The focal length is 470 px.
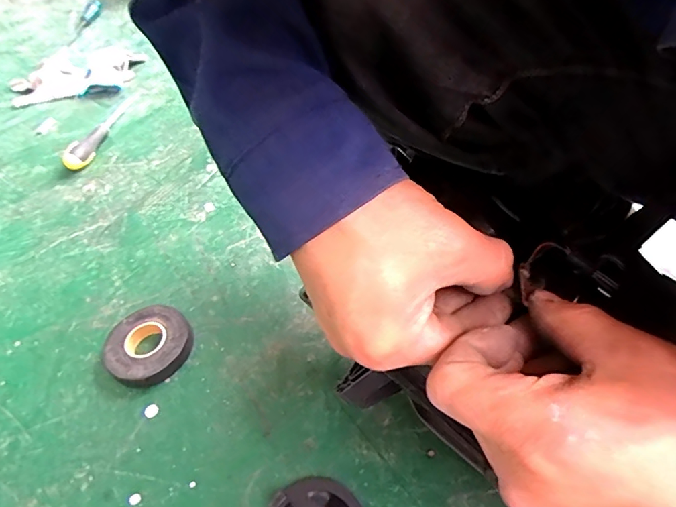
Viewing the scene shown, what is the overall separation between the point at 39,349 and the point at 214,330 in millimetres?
190

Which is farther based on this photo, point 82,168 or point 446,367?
point 82,168

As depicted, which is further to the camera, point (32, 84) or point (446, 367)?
point (32, 84)

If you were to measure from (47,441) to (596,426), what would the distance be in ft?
1.581

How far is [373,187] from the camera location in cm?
18.6

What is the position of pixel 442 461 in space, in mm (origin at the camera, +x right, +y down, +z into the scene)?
(92, 182, 414)

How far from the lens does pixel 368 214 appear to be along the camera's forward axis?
0.185 m

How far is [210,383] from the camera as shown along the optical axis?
478 millimetres

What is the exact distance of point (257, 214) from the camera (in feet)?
0.677

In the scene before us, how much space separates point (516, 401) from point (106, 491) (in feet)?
1.303

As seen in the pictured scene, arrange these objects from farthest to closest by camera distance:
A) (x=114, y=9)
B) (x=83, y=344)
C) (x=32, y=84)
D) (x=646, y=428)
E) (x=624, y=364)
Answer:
(x=114, y=9) > (x=32, y=84) > (x=83, y=344) > (x=624, y=364) > (x=646, y=428)

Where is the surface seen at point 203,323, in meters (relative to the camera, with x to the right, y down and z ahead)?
(-0.149, 0.077, 0.524)

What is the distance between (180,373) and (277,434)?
123 millimetres

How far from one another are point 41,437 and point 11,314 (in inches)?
6.76

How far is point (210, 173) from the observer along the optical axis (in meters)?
0.693

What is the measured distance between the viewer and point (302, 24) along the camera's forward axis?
20.0 centimetres

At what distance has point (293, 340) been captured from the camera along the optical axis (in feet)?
1.651

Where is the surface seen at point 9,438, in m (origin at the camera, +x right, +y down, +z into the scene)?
(-0.313, 0.177, 0.451)

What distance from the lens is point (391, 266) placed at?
186 millimetres

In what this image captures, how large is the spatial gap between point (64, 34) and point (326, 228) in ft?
3.630

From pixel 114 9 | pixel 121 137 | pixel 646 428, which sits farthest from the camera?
pixel 114 9

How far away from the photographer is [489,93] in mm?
221

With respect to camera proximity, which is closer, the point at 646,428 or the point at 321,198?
the point at 646,428
